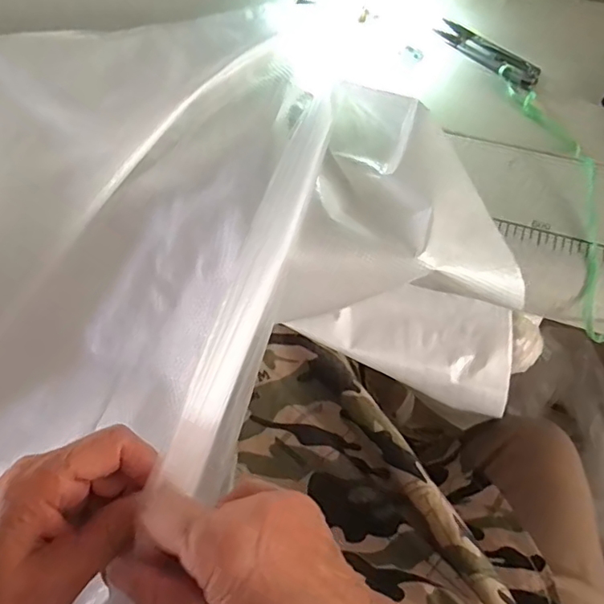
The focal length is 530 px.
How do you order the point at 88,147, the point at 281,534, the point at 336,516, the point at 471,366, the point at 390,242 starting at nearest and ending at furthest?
the point at 281,534 → the point at 390,242 → the point at 88,147 → the point at 336,516 → the point at 471,366

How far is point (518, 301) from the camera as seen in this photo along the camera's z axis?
34.3 centimetres

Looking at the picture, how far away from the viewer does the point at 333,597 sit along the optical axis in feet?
0.681

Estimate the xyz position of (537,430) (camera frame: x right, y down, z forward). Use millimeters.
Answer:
(235, 128, 527)

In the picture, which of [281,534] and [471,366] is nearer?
[281,534]

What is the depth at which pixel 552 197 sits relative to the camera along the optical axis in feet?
1.161

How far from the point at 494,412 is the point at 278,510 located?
36.5 cm

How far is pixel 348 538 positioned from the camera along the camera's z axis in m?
0.407

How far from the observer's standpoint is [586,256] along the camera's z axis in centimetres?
33.2

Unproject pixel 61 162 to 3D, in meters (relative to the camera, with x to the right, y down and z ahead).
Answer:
(-0.169, -0.098, 0.370)

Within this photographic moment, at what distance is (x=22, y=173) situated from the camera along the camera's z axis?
37.5 cm

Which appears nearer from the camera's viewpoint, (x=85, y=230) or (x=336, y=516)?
(x=85, y=230)

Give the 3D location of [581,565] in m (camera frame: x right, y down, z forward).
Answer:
(0.223, 0.209, 0.420)

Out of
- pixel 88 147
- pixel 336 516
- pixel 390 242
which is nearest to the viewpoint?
pixel 390 242

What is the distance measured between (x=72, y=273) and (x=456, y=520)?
1.097ft

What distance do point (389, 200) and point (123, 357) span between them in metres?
0.200

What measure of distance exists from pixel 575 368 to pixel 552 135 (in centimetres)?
64.9

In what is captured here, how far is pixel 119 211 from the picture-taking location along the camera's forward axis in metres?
0.368

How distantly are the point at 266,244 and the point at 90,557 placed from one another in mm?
178

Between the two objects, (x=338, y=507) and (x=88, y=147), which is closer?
(x=88, y=147)

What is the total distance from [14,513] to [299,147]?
0.256 meters

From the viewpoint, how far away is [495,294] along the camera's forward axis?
1.108 ft

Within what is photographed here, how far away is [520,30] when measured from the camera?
1.389 feet
